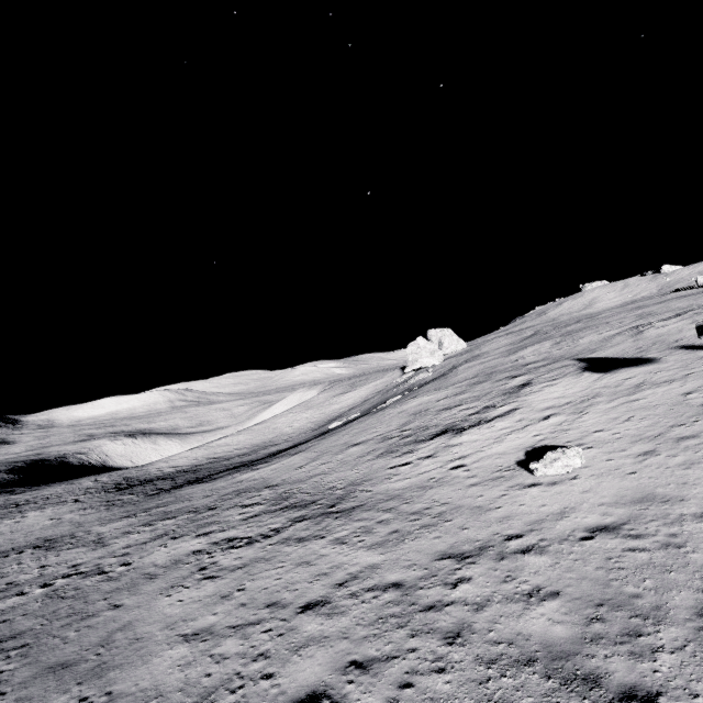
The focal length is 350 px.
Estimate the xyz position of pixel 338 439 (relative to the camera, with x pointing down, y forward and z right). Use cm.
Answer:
(756, 3006, -108)

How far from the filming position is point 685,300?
33.8m

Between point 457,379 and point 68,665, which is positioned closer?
point 68,665

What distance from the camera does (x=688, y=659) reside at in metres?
5.97

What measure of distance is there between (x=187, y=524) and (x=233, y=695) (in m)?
15.3

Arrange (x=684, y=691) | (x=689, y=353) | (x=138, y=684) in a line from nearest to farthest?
(x=684, y=691) → (x=138, y=684) → (x=689, y=353)

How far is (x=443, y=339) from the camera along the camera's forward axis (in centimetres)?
7212

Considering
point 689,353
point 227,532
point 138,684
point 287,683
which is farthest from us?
point 689,353

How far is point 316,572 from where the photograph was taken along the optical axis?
11.9 meters

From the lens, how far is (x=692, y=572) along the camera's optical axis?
750cm

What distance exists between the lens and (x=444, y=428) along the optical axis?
22266 mm

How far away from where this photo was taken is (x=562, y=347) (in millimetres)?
32719

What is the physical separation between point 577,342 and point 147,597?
119 ft

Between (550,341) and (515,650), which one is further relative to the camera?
(550,341)

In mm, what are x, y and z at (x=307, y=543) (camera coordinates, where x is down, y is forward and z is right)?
(7737, 14188, -1796)

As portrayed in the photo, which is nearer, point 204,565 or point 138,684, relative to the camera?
point 138,684

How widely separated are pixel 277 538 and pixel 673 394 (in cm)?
1868

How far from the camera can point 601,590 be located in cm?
779

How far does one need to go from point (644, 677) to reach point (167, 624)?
12729 mm

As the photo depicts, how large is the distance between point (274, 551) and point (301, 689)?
23.0 feet

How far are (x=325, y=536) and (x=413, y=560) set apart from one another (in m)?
4.56

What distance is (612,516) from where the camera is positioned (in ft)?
32.6

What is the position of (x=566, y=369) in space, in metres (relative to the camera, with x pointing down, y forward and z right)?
(1.29, 25.11, 15.34)
